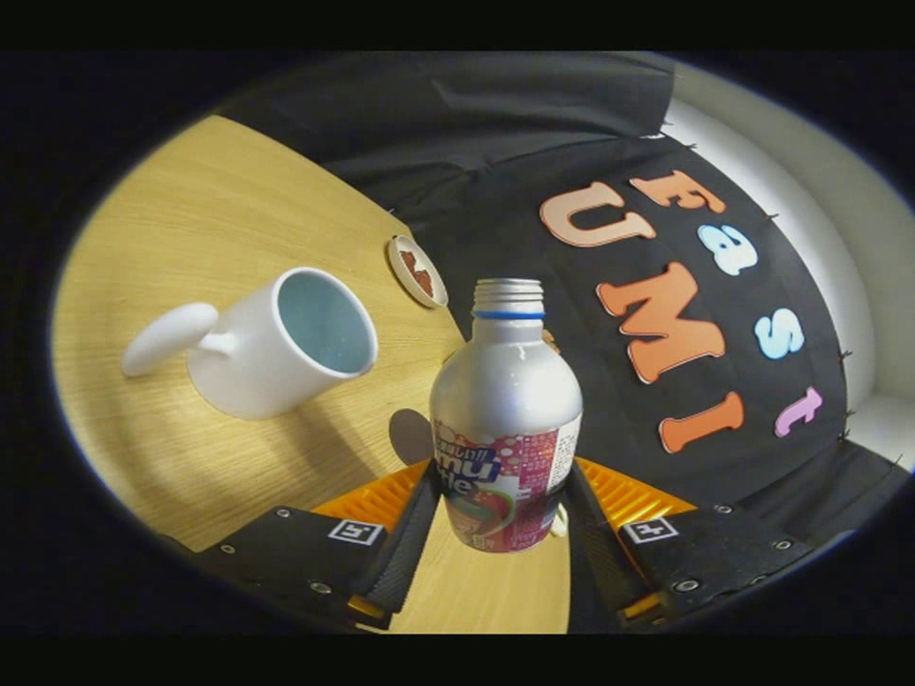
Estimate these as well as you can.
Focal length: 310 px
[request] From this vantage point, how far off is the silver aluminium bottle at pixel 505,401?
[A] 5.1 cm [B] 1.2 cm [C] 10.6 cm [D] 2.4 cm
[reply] C
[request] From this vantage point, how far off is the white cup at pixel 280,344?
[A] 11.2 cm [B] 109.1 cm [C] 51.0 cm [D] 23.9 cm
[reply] A
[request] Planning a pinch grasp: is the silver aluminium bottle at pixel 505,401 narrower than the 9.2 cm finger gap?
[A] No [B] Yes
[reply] B
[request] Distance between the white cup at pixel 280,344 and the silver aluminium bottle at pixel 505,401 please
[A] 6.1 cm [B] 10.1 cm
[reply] B
